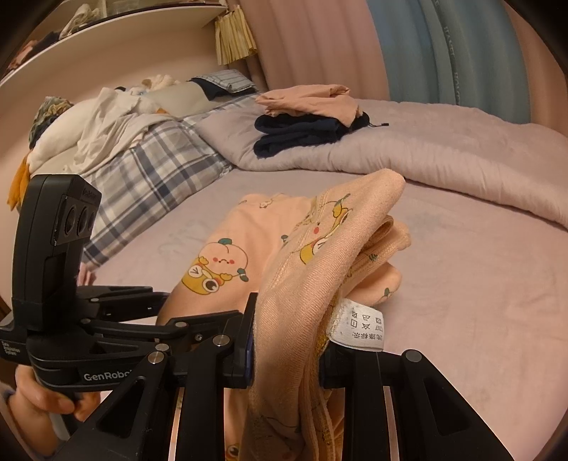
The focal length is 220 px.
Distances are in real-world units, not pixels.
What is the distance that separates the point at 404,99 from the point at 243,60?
101.3 centimetres

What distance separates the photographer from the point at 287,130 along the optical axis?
52.3 cm

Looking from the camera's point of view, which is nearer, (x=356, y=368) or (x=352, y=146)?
(x=356, y=368)

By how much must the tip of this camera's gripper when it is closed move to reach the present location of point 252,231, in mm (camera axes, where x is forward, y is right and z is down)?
(21, -22, -45)

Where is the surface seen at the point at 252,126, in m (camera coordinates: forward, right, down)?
(0.686, -0.105, -0.414)

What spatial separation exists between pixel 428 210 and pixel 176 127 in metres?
0.809

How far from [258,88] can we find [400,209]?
130.5 cm

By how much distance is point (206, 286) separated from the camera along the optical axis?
0.118 meters

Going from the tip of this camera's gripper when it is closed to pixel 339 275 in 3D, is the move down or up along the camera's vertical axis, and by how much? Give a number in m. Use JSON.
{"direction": "up", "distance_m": 0.025}

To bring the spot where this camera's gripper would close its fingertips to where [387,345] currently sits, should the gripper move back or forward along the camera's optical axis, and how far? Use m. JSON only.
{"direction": "forward", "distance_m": 0.049}

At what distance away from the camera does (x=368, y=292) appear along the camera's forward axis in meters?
0.118

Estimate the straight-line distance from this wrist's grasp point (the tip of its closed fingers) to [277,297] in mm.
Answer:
49

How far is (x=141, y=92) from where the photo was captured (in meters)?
0.696

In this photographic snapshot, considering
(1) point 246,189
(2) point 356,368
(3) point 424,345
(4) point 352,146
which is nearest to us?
(2) point 356,368

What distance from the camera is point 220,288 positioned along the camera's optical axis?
12.0 centimetres

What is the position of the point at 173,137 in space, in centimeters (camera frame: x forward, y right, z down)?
(61.1, -37.1, -36.0)

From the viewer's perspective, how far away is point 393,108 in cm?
72.4

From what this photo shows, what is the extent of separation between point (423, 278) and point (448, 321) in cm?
6.5

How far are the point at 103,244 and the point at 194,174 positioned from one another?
351 mm

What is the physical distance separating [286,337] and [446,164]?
448mm

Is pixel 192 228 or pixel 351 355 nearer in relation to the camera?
pixel 351 355

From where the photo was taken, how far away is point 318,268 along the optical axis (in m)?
0.077

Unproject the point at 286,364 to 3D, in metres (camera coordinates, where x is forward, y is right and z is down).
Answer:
(0.066, 0.001, 0.042)

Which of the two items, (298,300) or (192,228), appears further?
(192,228)

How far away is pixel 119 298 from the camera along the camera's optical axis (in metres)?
0.106

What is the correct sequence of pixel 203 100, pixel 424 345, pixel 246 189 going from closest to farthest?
pixel 424 345 < pixel 246 189 < pixel 203 100

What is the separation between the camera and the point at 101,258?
0.435 metres
